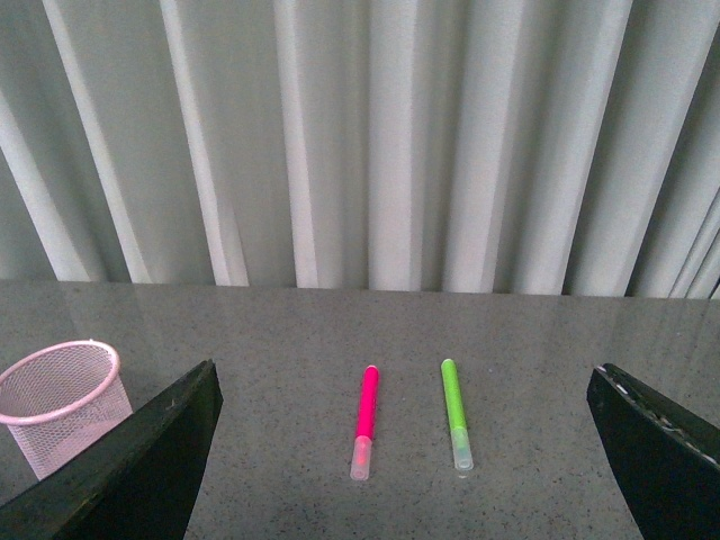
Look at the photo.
the spot at (x=290, y=263) observed depth (millimeters)	682
dist the spot at (x=290, y=263) to the spot at (x=333, y=514) (millimeters)	399
the spot at (x=365, y=180) camera depth (millimeters)	616
lens-to-spot at (x=128, y=268) distance (millimeters)	676
the spot at (x=333, y=514) depth value (millimeters)	352
the spot at (x=152, y=424) z distance from camera (millimeters)	77
depth at the spot at (x=576, y=206) (millimeters)	564
the spot at (x=228, y=300) to the spot at (x=365, y=180) straight line (millimeters)	255
